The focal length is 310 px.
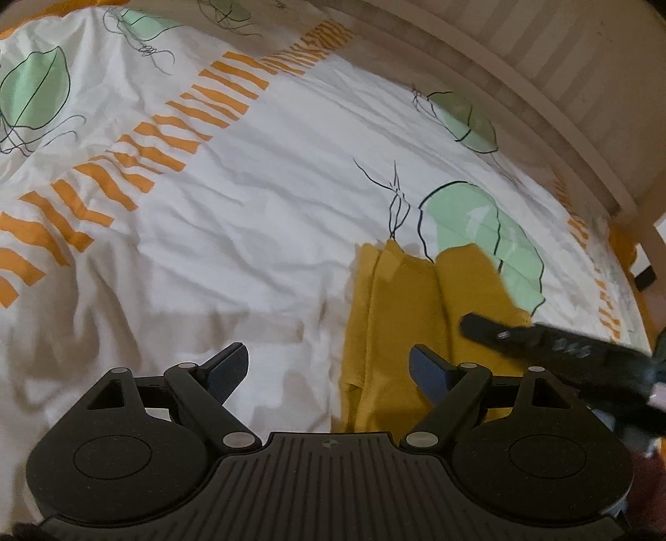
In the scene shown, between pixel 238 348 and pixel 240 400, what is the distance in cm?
7.7

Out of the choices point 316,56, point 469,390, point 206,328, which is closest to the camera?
point 469,390

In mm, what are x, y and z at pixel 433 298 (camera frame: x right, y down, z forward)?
(102, 18, 288)

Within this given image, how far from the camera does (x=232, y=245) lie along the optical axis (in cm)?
24.0

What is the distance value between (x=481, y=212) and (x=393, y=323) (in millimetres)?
275

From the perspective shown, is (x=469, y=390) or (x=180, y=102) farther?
(x=180, y=102)

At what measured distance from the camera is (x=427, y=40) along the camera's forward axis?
29.62 inches

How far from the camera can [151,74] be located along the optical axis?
305 mm

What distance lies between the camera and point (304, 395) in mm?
201

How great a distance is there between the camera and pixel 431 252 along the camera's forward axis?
1.171ft

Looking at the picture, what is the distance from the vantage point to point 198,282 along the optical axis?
0.209m

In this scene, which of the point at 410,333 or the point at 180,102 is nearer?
the point at 410,333

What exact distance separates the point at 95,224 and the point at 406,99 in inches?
25.60

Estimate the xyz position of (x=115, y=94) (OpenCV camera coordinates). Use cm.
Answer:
(-26.7, -23.2, 26.8)

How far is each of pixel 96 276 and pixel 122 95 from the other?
267 millimetres

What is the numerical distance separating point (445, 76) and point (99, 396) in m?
1.063

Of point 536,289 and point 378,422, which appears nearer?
point 378,422

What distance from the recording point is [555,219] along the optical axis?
56.5 cm

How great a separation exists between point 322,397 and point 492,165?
2.116 ft

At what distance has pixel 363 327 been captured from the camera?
0.246m

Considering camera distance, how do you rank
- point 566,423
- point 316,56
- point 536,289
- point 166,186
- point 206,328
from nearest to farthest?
point 566,423 → point 206,328 → point 166,186 → point 536,289 → point 316,56

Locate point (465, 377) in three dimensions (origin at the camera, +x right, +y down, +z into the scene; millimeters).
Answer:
(44, 31, 89)

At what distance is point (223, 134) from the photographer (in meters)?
0.311
